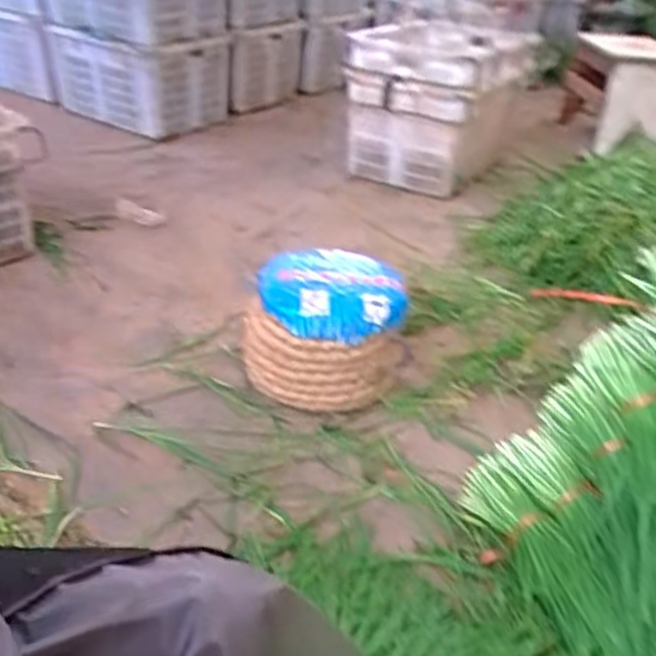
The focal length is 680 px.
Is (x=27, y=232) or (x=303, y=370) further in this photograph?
(x=27, y=232)

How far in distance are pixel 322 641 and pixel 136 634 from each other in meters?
0.15

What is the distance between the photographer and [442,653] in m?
0.86

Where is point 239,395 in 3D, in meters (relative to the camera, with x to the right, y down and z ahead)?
(-0.179, 0.136, 1.377)

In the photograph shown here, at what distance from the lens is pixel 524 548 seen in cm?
104.4

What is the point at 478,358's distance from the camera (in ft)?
4.91

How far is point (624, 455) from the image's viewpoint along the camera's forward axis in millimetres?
955

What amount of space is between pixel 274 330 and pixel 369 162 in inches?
46.25

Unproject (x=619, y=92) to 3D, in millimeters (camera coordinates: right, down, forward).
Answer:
(1116, -902, 2602)

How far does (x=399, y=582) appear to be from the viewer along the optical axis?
1.02 meters

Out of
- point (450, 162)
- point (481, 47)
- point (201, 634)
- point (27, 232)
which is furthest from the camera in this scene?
point (481, 47)

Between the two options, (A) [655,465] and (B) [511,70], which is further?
(B) [511,70]

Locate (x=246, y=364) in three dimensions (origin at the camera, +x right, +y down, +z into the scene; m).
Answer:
(-0.167, 0.076, 1.390)

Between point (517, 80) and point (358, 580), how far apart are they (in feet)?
5.86

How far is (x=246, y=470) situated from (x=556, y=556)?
0.54 meters

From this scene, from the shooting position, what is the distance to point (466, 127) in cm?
205.9

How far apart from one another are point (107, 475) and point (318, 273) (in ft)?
1.78

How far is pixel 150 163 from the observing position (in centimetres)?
234.3

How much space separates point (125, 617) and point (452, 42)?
99.37 inches

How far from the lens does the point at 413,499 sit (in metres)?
1.17

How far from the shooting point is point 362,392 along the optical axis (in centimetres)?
130.2

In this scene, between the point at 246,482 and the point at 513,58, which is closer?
the point at 246,482

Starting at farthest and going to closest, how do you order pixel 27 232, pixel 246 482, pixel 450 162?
pixel 450 162, pixel 27 232, pixel 246 482
